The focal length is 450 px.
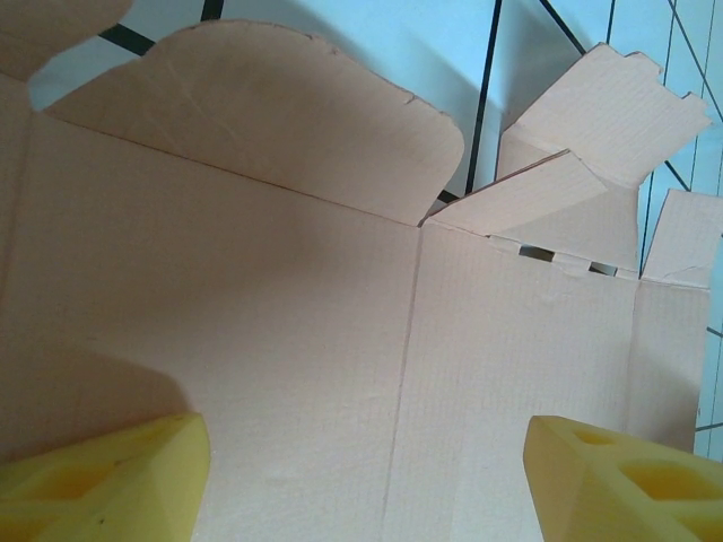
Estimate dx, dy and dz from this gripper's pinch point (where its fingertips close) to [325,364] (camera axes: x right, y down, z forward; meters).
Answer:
(-0.010, -0.010, 0.028)

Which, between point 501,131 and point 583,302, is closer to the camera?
point 501,131

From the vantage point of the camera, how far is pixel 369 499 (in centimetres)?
13.6

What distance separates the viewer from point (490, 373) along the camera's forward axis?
176 millimetres

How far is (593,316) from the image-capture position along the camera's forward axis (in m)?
0.241

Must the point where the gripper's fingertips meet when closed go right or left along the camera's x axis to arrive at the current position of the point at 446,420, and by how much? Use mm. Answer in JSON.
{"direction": "right", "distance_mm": 30}

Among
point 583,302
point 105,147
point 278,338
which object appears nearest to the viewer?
point 105,147

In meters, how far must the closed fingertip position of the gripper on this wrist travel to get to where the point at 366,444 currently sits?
0.043

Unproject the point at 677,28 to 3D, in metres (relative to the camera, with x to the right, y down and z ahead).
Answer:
(0.225, -0.173, 0.314)

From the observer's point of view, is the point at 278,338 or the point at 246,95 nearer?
the point at 246,95

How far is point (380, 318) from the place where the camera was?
0.439ft

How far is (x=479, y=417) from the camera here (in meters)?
0.172

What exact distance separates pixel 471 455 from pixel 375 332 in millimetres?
75

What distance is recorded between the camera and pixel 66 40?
2.87 inches

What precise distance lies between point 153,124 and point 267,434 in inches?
2.94

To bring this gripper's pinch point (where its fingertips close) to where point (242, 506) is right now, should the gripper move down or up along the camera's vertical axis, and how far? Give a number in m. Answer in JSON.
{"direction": "down", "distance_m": 0.022}

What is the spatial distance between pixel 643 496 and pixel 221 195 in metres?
0.093

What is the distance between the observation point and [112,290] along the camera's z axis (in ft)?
0.280

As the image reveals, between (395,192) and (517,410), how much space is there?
121mm

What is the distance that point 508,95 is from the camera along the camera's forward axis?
0.175 m

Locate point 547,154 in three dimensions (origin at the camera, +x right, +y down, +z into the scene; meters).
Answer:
(0.083, -0.053, 0.196)

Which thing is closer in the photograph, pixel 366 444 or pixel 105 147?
pixel 105 147

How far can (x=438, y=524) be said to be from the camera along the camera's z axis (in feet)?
0.524

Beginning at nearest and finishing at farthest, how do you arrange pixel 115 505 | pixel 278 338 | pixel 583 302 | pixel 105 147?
pixel 115 505 → pixel 105 147 → pixel 278 338 → pixel 583 302

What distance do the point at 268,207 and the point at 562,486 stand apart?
0.084 metres

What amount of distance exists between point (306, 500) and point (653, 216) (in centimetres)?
30.3

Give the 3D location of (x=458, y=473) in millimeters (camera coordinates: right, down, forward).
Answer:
(37, 74, 165)
